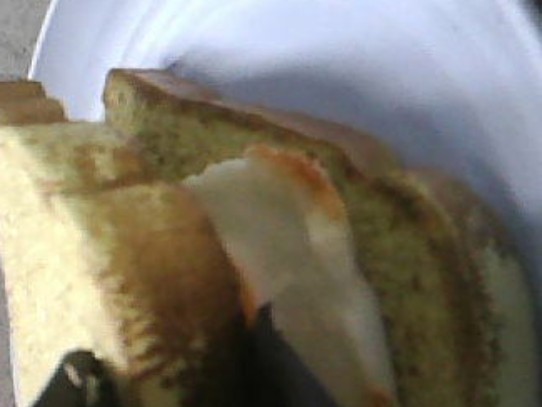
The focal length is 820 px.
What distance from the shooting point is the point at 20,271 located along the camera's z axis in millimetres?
146

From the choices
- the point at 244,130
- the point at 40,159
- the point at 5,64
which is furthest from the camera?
the point at 5,64

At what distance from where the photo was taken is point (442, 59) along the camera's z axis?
155mm

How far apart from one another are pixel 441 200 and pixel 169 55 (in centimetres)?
11.9

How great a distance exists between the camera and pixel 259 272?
0.138 metres

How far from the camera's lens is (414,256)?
0.134 meters

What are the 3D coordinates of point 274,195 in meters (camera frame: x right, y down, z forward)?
(0.001, -0.001, 0.148)

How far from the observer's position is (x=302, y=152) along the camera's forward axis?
0.152m

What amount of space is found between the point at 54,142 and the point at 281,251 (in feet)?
0.141

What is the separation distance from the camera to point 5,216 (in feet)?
0.485

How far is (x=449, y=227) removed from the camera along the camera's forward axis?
0.439 feet

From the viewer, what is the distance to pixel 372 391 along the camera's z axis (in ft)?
0.436

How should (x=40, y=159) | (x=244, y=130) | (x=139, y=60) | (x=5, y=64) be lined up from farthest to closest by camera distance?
(x=5, y=64), (x=139, y=60), (x=244, y=130), (x=40, y=159)

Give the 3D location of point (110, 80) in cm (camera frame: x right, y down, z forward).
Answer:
(-4.5, -3.4, 22.6)

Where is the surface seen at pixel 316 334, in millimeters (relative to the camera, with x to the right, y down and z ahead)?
(7, 21, 134)

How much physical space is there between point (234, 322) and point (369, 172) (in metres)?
0.050

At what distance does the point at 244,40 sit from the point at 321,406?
0.131 meters

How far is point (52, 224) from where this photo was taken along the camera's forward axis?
0.112 metres

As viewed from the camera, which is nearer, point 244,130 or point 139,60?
point 244,130

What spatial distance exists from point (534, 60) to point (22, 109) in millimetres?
82

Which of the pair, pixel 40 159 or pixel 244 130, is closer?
pixel 40 159

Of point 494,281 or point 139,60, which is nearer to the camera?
point 494,281

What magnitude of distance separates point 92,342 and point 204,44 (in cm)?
13.1
